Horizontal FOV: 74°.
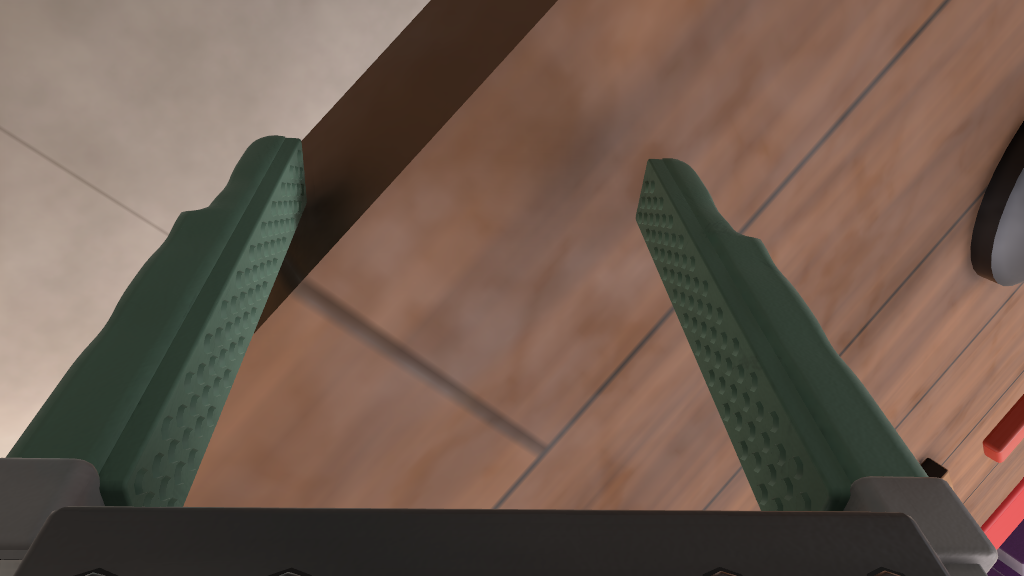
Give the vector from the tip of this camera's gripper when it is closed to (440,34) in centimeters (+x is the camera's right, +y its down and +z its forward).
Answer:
(-1.0, -3.9, 0.9)

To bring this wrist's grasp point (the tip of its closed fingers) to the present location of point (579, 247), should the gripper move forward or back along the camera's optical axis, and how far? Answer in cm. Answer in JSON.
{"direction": "forward", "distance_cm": 2.6}

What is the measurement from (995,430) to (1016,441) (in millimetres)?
11

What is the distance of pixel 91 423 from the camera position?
8.1cm

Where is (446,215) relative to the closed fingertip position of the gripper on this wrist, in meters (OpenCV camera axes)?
(-0.007, 0.009, -0.003)

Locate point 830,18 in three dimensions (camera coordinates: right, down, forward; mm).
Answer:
(95, -80, 204)

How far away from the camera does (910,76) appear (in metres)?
0.241

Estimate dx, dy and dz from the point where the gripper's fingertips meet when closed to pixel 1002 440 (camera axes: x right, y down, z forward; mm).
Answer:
(216, 91, 124)

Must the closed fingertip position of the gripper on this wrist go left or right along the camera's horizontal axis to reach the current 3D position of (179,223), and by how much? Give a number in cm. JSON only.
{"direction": "left", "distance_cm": 5.0}

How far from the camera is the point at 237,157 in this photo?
916 millimetres

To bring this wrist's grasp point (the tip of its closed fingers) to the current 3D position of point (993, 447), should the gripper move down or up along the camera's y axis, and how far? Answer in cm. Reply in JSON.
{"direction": "down", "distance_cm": 9.4}

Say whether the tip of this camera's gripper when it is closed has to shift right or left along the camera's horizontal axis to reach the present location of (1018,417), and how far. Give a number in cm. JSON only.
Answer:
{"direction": "right", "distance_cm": 22.3}

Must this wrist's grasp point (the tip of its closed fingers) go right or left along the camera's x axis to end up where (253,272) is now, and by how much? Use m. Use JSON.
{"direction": "left", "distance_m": 0.037}

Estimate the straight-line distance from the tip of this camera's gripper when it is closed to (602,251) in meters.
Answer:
0.049

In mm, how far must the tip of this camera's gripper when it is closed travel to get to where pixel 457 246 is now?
17

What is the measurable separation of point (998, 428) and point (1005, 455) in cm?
1.3

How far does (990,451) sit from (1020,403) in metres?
0.024

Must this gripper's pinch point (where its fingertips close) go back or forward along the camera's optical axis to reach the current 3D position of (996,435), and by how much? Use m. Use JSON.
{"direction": "forward", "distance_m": 0.126}

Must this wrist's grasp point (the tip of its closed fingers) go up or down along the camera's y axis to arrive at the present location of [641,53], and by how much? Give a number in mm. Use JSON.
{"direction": "up", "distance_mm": 33}

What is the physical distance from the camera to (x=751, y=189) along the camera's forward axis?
22.2cm
